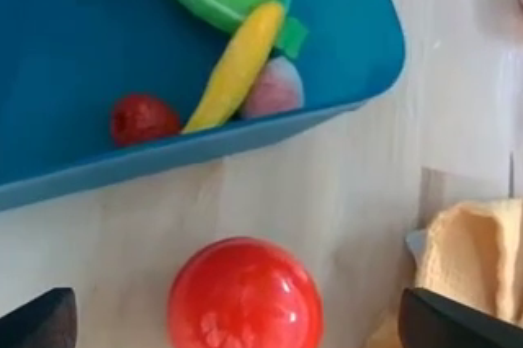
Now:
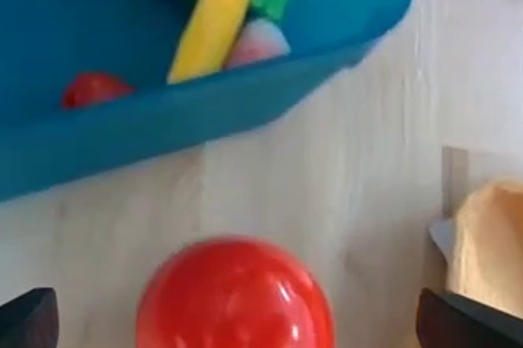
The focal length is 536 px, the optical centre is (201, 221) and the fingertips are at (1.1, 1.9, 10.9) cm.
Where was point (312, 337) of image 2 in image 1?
[306, 321]
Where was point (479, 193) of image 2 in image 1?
[448, 212]
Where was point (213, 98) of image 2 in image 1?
[236, 136]
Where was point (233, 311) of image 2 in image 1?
[246, 299]
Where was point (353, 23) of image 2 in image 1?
[356, 77]
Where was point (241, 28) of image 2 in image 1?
[262, 68]
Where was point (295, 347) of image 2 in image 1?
[292, 328]
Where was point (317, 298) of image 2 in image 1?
[311, 290]
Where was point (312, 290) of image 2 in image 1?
[308, 283]
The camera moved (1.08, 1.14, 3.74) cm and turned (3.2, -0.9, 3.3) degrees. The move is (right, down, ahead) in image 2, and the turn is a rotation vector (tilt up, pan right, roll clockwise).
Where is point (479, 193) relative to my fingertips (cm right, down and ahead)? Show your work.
In image 1: (448, 212)
Lens distortion: small
With the camera's turn undone = (448, 212) rotated by (-3.2, 0.9, -3.3) degrees = (458, 227)
Parallax in y = 227 − 193 = 34 px
Pixels from centre = 227 − 221 = 6 px
Depth = (focal length × move down − pixels from centre × move ahead) / parallax = (536 × 1.14 − 6 × 3.74) / 34 = (611.04 − 22.44) / 34 = 588.6 / 34 = 17.3 cm
Right of the camera = (x − centre x) × depth / focal length = (479 − 201) × 17.3 / 536 = 9.0 cm
Down from the camera = (y − centre y) × depth / focal length = (193 − 221) × 17.3 / 536 = -0.9 cm
Offset = (right, down, depth) − fingertips = (9.0, -0.9, 17.3) − (1.1, 1.9, 10.9) = (7.9, -2.8, 6.4) cm
Would closing now pinch that exact spot? no
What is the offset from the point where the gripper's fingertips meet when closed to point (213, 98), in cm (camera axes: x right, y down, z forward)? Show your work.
In image 1: (236, 136)
Lens distortion: small
With the camera's turn undone = (236, 136) rotated by (-3.2, 0.9, -3.3) degrees = (240, 164)
Parallax in y = 164 − 98 = 66 px
Pixels from centre = 164 − 221 = -57 px
Depth = (focal length × move down − pixels from centre × move ahead) / parallax = (536 × 1.14 − (-57) × 3.74) / 66 = (611.04 − (-213.18)) / 66 = 824.22 / 66 = 12.5 cm
Right of the camera = (x − centre x) × depth / focal length = (213 − 201) × 12.5 / 536 = 0.3 cm
Down from the camera = (y − centre y) × depth / focal length = (98 − 221) × 12.5 / 536 = -2.9 cm
Offset = (right, down, depth) − fingertips = (0.3, -2.9, 12.5) − (1.1, 1.9, 10.9) = (-0.8, -4.8, 1.6) cm
Would closing now pinch that exact spot? no
